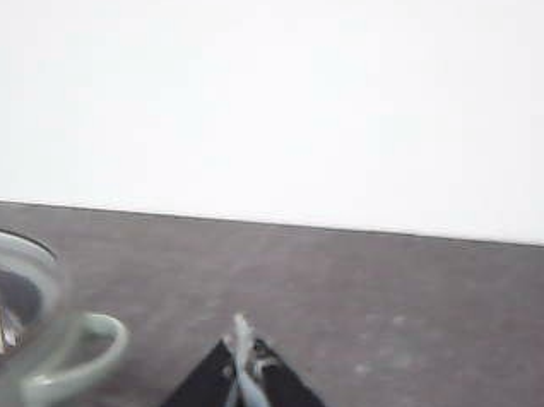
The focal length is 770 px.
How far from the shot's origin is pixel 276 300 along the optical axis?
698 mm

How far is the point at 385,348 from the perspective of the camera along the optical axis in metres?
0.618

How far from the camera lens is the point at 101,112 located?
2.896 ft

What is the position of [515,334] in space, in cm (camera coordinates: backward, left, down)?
(-63.2, -19.7, 10.6)

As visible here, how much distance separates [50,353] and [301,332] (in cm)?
29.4

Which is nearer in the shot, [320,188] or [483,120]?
[483,120]

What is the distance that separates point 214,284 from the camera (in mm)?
731

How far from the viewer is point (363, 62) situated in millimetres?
784

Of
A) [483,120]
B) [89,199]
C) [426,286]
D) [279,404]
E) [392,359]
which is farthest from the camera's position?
[89,199]

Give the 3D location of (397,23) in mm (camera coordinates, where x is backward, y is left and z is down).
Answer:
(-760, -123, -177)

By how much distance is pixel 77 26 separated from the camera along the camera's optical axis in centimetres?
85.0

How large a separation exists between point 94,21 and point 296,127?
0.825 ft

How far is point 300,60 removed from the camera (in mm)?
801

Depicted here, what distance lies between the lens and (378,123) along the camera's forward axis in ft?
2.639

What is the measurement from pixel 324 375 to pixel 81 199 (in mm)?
463

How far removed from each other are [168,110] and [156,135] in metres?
0.035

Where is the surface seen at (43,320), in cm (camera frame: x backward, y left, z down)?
(-39.2, 11.7, 6.0)

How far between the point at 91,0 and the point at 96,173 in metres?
0.202

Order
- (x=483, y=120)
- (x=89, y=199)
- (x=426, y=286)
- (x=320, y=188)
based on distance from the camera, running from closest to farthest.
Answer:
(x=426, y=286) → (x=483, y=120) → (x=320, y=188) → (x=89, y=199)

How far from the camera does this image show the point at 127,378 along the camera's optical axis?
586mm

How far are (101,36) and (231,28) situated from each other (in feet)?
0.497

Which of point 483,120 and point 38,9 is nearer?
point 483,120

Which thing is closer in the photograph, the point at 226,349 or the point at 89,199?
the point at 226,349
